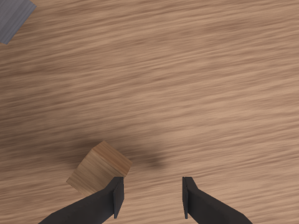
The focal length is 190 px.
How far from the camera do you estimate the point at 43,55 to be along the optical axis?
0.604 feet

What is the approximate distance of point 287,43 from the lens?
168 millimetres

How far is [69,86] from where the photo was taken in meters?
0.184

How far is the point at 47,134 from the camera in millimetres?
188

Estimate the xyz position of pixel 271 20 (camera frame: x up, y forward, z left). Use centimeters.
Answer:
(8.1, 16.8, -10.9)

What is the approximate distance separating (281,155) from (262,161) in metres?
0.019

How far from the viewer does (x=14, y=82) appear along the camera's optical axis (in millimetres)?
187

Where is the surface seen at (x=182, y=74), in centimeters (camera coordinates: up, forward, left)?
(3.4, 17.6, -3.1)

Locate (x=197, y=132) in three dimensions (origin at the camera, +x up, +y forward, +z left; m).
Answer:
(-0.019, 0.178, -0.046)

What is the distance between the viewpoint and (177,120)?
0.179m

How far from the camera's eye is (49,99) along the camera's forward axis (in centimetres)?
18.6

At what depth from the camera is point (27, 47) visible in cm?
18.5

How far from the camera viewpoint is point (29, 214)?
0.634 feet
